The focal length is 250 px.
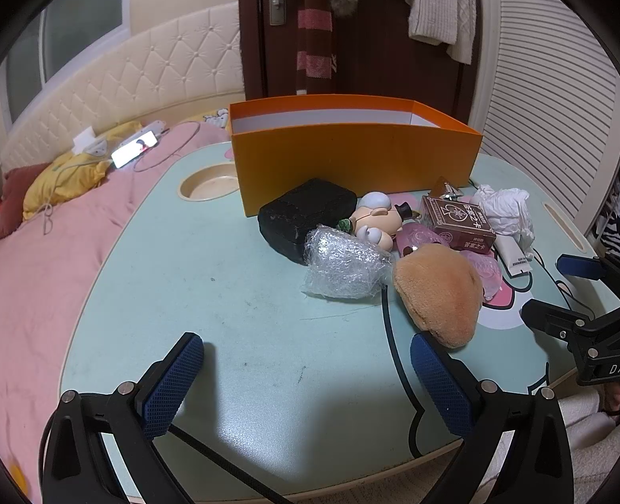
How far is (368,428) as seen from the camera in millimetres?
80

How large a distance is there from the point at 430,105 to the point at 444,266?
2.777 feet

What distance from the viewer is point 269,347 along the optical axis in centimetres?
10.9

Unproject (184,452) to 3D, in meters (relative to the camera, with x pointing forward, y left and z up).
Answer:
(0.068, 0.054, -0.086)

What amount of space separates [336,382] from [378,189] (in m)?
0.157

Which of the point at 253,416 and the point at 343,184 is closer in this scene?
the point at 253,416

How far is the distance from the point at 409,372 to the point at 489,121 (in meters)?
0.920

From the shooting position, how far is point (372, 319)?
119mm

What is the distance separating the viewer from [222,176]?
0.833ft

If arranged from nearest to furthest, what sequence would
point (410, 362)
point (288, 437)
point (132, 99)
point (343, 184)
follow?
point (288, 437) < point (410, 362) < point (343, 184) < point (132, 99)

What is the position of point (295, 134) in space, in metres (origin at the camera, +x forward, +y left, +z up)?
(0.145, 0.009, 0.076)

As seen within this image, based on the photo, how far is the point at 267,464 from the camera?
69mm

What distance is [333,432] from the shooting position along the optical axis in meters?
0.080

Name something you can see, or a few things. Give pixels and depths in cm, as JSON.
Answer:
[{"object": "lap table", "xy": [187, 313], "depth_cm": 12.1}, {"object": "orange box", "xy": [355, 153], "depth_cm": 16.6}]

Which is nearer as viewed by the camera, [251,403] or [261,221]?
[251,403]

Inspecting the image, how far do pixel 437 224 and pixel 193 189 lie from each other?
0.766 feet

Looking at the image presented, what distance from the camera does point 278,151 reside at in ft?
0.494

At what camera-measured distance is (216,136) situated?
566mm
